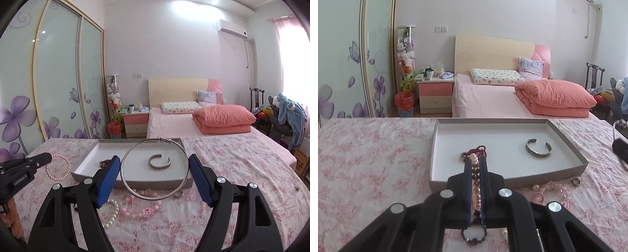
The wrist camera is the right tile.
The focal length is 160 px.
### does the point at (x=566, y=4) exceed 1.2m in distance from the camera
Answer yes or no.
Yes

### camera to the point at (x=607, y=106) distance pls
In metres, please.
The point at (x=607, y=106) sits about 1.686m away.

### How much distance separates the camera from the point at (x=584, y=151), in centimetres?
It's about 36.5cm away.

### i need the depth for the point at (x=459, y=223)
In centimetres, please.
It's roughly 5.9cm from the lens.

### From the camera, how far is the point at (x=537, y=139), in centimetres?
Around 40.6cm.

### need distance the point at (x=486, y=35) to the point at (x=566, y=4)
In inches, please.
The distance is about 63.7in.

